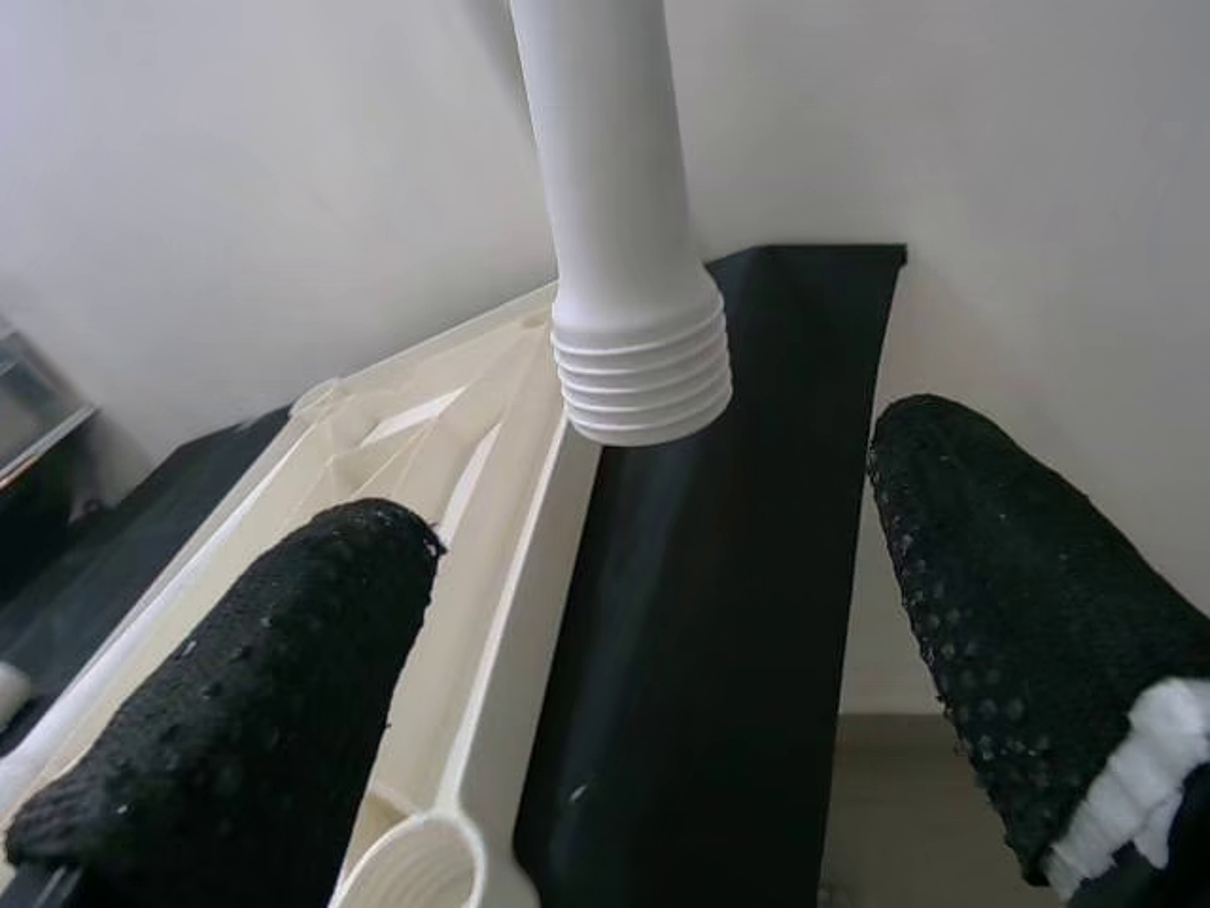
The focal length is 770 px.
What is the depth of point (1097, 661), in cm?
6.2
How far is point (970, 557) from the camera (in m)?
0.077
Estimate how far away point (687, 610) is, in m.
0.334
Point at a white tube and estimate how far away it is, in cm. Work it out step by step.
Position in the image: (611, 199)
Edge pixels: (552, 225), (687, 209)
Apparent size = sqrt((687 - 552)^2 + (225 - 209)^2) = 136 px
True size: about 3.3 cm
Depth = focal length * true size / apparent size = 770 * 3.3 / 136 = 18.7 cm
